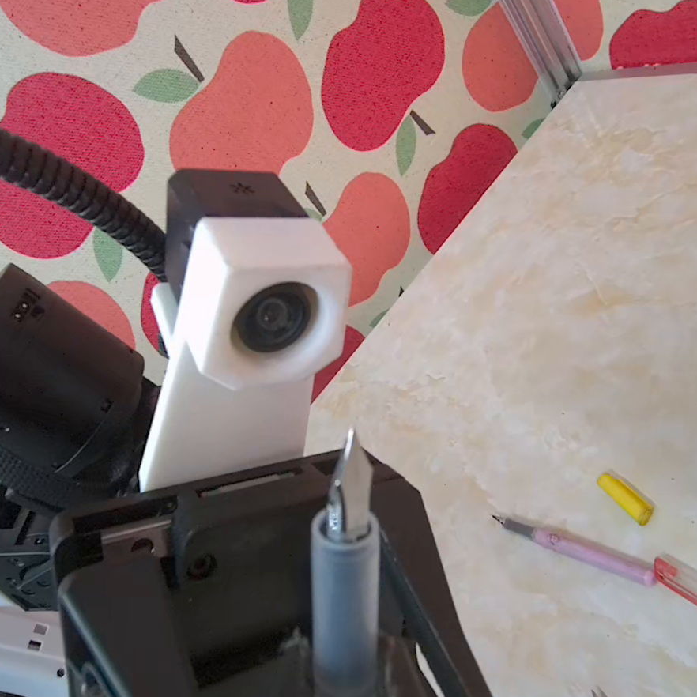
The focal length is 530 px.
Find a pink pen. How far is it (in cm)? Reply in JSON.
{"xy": [596, 555], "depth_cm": 36.0}
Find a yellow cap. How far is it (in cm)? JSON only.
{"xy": [616, 489], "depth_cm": 37.2}
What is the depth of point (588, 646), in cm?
34.2
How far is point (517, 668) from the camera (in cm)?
36.3
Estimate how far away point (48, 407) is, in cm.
18.4
